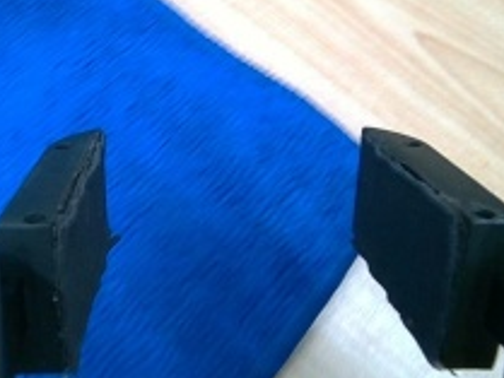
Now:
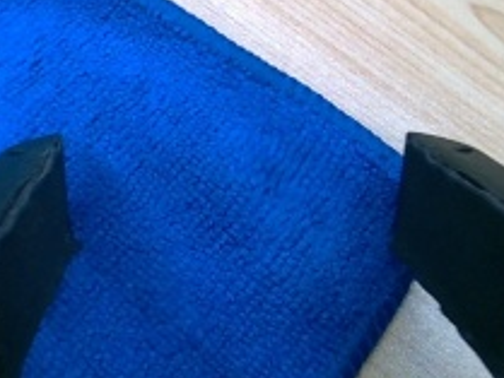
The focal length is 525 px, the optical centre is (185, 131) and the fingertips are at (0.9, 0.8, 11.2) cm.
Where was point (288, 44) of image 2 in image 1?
[274, 55]
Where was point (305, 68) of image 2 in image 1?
[288, 73]
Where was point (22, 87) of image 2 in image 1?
[78, 81]
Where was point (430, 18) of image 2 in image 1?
[383, 41]
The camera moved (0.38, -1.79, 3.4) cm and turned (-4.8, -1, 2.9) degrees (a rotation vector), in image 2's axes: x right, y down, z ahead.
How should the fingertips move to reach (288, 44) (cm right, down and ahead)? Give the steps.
Match in image 1: (274, 55)
Lens distortion: small
With the camera's turn undone = (274, 55) rotated by (4.8, 1, -2.9) degrees = (280, 4)
Disparity in y = 4 − 44 = -40 px
Pixels from centre = 4 − 131 = -127 px
Depth = (focal length × move down − pixels from centre × move ahead) ÷ disparity = (525 × (-1.79) − (-127) × 3.4) ÷ (-40) = (-939.75 − (-431.8)) ÷ (-40) = -507.95 ÷ (-40) = 12.7 cm
Right of the camera = (x − centre x) × depth ÷ focal length = (288 − 185) × 12.7 ÷ 525 = 2.5 cm
Down from the camera = (y − centre y) × depth ÷ focal length = (44 − 131) × 12.7 ÷ 525 = -2.1 cm
From the fingertips = (right, down, depth) − fingertips = (2.5, -2.1, 12.7) − (0.9, 0.8, 11.2) = (1.6, -2.9, 1.5) cm
Between the fingers? no
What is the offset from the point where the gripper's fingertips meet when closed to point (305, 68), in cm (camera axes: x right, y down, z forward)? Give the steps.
Match in image 1: (288, 73)
Lens distortion: small
With the camera's turn undone = (288, 73) rotated by (4.8, 1, -2.9) degrees = (295, 22)
Disparity in y = 22 − 68 = -46 px
Pixels from centre = 22 − 131 = -109 px
Depth = (focal length × move down − pixels from centre × move ahead) ÷ disparity = (525 × (-1.79) − (-109) × 3.4) ÷ (-46) = (-939.75 − (-370.6)) ÷ (-46) = -569.15 ÷ (-46) = 12.4 cm
Right of the camera = (x − centre x) × depth ÷ focal length = (305 − 185) × 12.4 ÷ 525 = 2.8 cm
Down from the camera = (y − centre y) × depth ÷ focal length = (68 − 131) × 12.4 ÷ 525 = -1.5 cm
From the fingertips = (right, down, depth) − fingertips = (2.8, -1.5, 12.4) − (0.9, 0.8, 11.2) = (1.9, -2.3, 1.2) cm
Between the fingers? no
